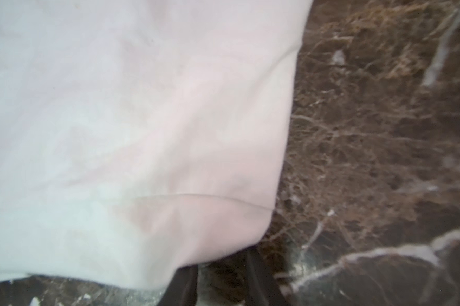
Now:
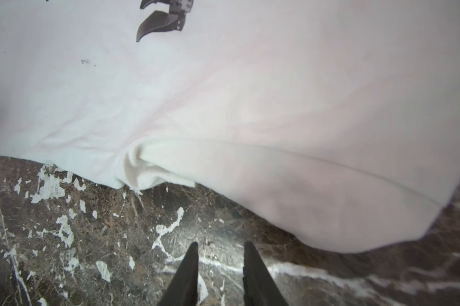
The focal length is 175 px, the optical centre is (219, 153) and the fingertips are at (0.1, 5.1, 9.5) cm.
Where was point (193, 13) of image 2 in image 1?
out of view
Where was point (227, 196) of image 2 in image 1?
[65, 275]
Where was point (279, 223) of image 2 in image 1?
[133, 285]
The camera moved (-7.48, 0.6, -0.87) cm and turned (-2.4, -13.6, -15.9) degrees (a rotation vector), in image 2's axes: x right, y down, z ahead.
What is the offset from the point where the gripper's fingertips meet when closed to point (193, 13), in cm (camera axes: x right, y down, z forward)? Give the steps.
Match in image 1: out of view, so can't triangulate
Depth by eye ~ 15.6 cm
Right of the camera ~ -2.3 cm
Down from the camera ~ -11.6 cm
From the fingertips = (right, down, depth) - fingertips = (-2.3, -11.6, 15.6) - (0.1, 5.1, 9.5) = (-2.4, -16.7, 6.1) cm
Between the fingers? no
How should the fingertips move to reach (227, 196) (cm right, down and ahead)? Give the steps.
Match in image 1: (65, 275)
Lens distortion: small
Without the rotation = (65, 275) rotated by (2.4, 13.6, 15.9) degrees = (109, 213)
Shift in x = 109 - 227 = -118 px
Pixels from centre = 109 - 219 = -110 px
Depth = (focal length * move right - pixels from centre * move ahead) / shift = (175 * (-7.48) - (-110) * (-0.87)) / (-118) = (-1309 - 95.7) / (-118) = -1404.7 / (-118) = 11.9 cm
Right of the camera = (x - centre x) * depth / focal length = (227 - 219) * 11.9 / 175 = 0.5 cm
Down from the camera = (y - centre y) * depth / focal length = (196 - 153) * 11.9 / 175 = 2.9 cm
From the fingertips = (right, down, depth) - fingertips = (0.5, 2.9, 11.9) - (0.1, 5.1, 9.5) = (0.4, -2.2, 2.4) cm
Between the fingers? no
